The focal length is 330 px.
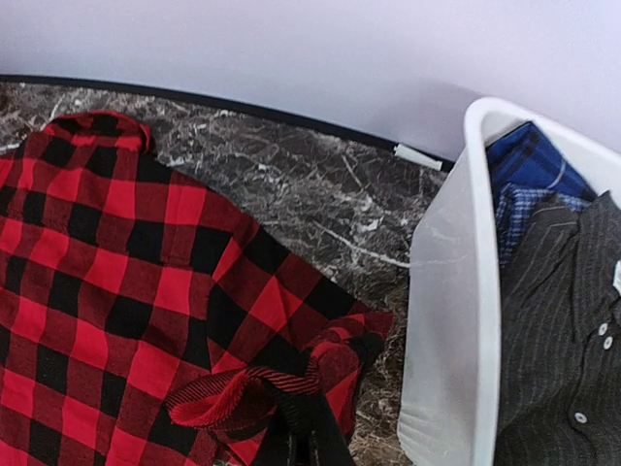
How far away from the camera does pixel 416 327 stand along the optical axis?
25.2 centimetres

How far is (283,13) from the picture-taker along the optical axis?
0.273 metres

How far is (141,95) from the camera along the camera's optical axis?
37.9 cm

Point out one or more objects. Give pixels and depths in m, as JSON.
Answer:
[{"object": "dark striped shirt", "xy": [563, 320], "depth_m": 0.191}, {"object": "blue plaid shirt", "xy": [529, 165], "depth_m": 0.186}]

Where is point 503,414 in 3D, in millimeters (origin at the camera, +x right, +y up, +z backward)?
(124, -111, -158)

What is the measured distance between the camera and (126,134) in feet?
1.066

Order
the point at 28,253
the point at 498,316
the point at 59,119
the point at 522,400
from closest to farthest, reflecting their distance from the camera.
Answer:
the point at 498,316
the point at 522,400
the point at 28,253
the point at 59,119

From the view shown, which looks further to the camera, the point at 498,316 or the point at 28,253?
the point at 28,253

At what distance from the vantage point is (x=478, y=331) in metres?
0.132

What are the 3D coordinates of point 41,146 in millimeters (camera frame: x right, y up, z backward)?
(-314, 106, -306)

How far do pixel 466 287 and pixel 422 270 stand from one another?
9.9cm

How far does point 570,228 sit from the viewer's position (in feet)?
0.591

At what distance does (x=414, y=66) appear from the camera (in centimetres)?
29.1

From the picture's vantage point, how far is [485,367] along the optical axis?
0.125 meters

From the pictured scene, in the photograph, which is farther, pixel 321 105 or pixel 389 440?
pixel 321 105

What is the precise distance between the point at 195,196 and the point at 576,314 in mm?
345

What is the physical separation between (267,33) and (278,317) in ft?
0.920

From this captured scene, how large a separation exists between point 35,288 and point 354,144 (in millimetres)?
386
